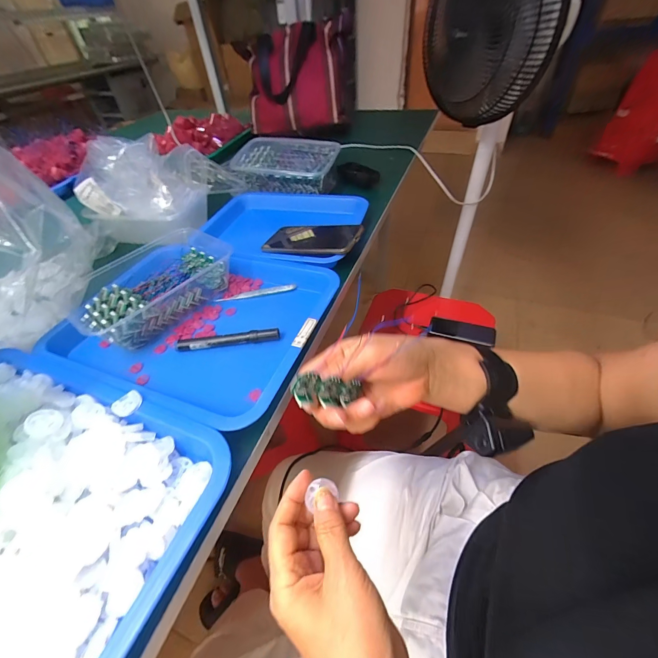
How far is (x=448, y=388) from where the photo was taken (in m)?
0.304

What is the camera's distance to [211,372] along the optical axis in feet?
1.335

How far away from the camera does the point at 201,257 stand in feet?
1.638

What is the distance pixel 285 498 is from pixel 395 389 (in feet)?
0.411

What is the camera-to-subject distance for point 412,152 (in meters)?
0.818

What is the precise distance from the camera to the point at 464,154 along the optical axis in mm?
2281

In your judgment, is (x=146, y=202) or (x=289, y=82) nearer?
(x=146, y=202)

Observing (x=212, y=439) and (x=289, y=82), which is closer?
(x=212, y=439)

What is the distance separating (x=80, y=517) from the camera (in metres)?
0.255

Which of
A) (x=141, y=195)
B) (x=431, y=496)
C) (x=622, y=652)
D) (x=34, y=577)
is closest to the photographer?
(x=622, y=652)

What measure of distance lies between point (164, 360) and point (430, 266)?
183.5 centimetres

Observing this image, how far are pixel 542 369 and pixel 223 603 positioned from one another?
848mm

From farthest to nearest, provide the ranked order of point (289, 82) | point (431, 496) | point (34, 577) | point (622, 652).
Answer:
point (289, 82) > point (431, 496) > point (34, 577) > point (622, 652)

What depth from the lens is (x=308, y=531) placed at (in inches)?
9.96

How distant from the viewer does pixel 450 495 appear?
449 mm

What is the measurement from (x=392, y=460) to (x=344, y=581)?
35.9 cm

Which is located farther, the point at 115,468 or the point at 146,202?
the point at 146,202

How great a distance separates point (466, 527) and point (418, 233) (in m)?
1.623

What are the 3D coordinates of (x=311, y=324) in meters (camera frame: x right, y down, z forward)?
(-0.020, -0.006, 0.382)

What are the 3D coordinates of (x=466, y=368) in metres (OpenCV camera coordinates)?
(0.130, 0.037, 0.307)

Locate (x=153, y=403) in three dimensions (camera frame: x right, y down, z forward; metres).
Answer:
(-0.175, 0.074, 0.322)

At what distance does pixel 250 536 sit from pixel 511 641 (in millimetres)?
786

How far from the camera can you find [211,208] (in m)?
0.712
